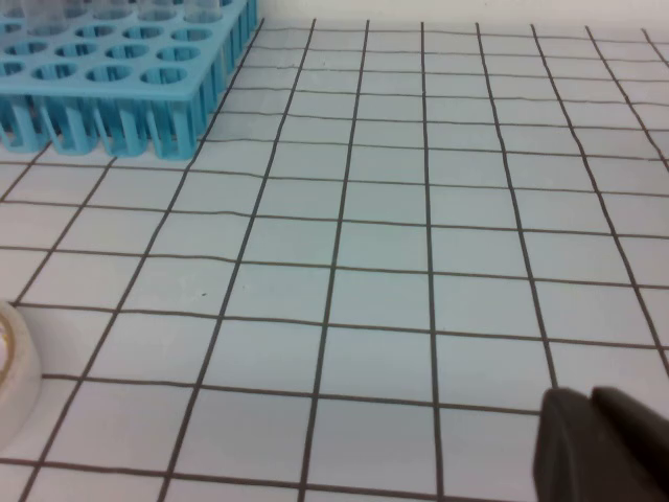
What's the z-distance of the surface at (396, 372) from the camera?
10.3 inches.
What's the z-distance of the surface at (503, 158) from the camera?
15.0 inches.
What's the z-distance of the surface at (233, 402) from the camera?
9.9 inches.
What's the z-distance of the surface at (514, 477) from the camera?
8.9 inches.
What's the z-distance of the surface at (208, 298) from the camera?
11.5 inches.
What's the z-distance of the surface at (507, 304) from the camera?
11.4 inches.
